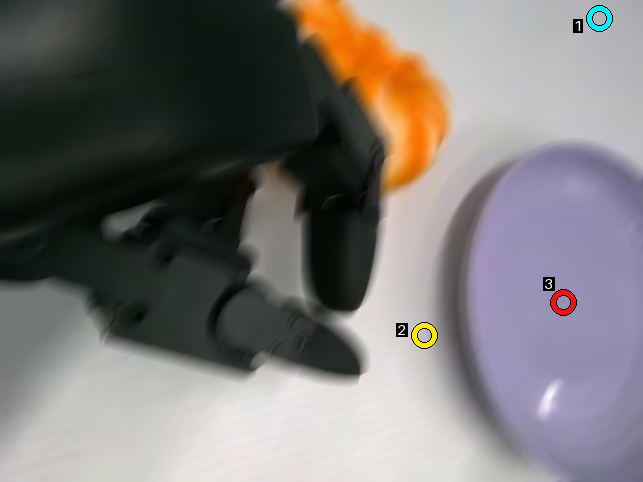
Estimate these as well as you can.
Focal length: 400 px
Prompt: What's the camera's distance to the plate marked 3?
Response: 9.8 inches

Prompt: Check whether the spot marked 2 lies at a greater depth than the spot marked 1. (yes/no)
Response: No

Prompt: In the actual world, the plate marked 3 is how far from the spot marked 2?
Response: 4.0 inches

